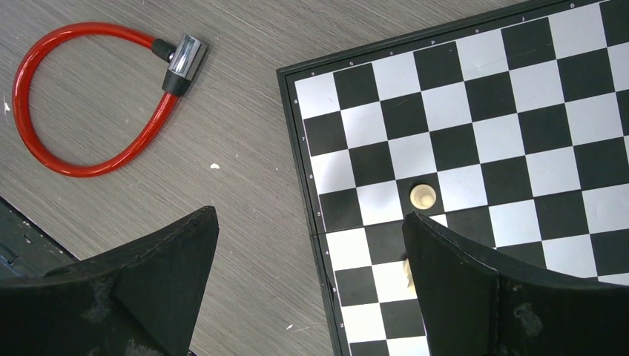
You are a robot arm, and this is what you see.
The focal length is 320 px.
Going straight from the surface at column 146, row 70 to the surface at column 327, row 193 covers 9.5 in.
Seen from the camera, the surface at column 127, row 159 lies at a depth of 13.7 in.
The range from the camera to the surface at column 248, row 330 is 13.4 in.
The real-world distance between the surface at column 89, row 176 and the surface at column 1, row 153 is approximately 5.2 in.
